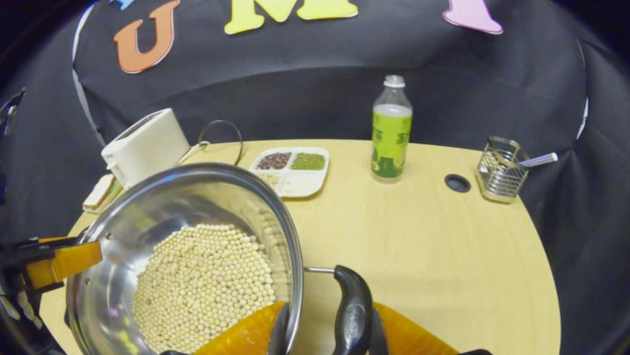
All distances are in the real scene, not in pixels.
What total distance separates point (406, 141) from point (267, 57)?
0.456 m

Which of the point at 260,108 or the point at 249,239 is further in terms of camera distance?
the point at 260,108

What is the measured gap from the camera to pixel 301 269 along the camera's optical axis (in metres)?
0.128

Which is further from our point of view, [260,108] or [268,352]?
[260,108]

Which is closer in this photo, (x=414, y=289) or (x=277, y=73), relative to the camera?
(x=414, y=289)

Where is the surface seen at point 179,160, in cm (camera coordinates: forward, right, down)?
(58.1, -37.8, -7.0)

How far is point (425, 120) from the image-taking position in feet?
1.967

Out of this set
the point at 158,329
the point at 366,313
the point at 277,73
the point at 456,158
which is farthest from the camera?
the point at 277,73

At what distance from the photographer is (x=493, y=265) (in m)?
0.247

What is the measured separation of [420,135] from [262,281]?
24.49 inches

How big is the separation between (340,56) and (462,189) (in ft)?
1.514

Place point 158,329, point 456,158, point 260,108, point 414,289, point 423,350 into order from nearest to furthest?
point 423,350 → point 158,329 → point 414,289 → point 456,158 → point 260,108

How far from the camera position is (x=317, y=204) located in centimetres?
39.7

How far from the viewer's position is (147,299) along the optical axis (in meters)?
0.177

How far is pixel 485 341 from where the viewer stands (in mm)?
156

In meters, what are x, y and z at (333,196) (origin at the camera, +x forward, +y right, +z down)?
(0.409, 0.032, 0.038)

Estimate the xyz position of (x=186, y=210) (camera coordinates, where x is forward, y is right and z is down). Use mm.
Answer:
(243, -151, 37)

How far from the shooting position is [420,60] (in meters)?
0.492

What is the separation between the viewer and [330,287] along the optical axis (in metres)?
0.265

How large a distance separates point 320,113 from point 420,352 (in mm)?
655

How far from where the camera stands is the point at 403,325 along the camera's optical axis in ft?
0.299

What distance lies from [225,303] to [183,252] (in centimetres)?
9.1

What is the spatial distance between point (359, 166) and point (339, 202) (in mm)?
123
